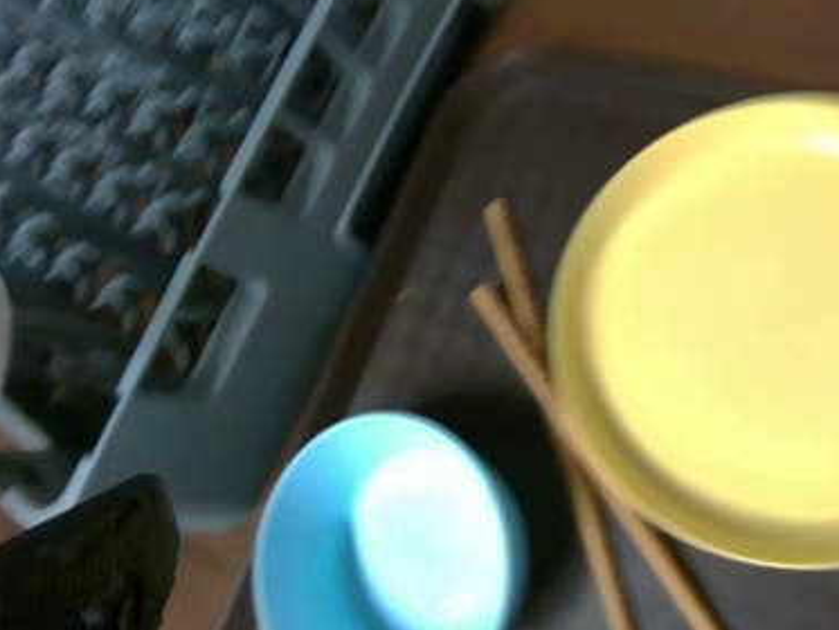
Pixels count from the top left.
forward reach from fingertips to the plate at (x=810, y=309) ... 19.5 centimeters
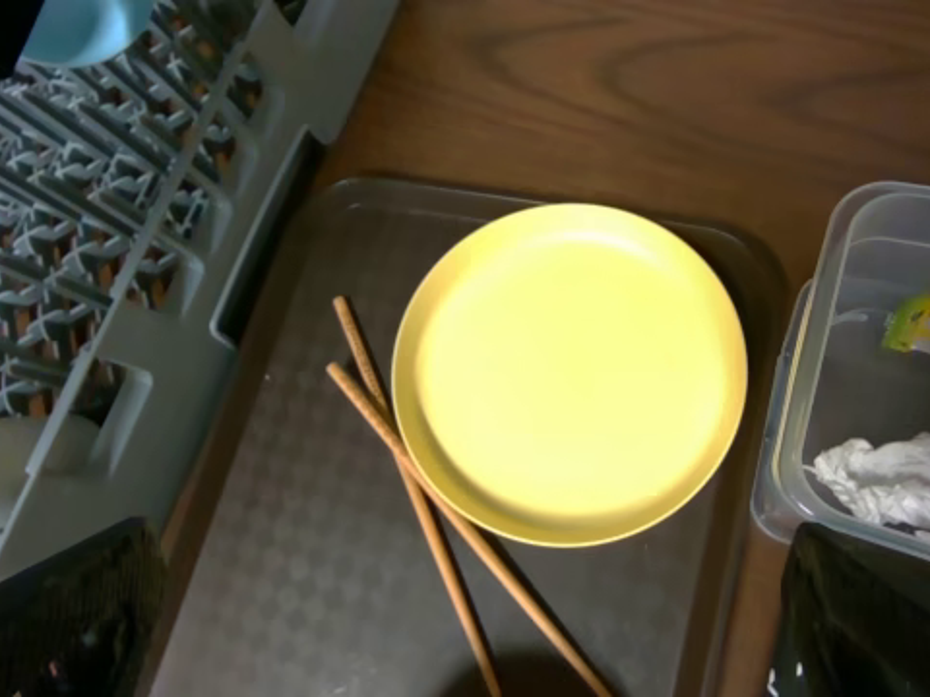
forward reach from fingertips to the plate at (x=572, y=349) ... 24.6 centimeters
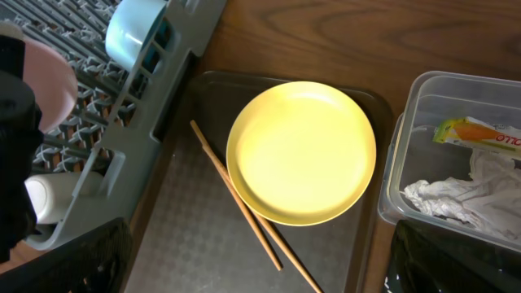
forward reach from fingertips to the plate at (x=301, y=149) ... 24.3 centimeters
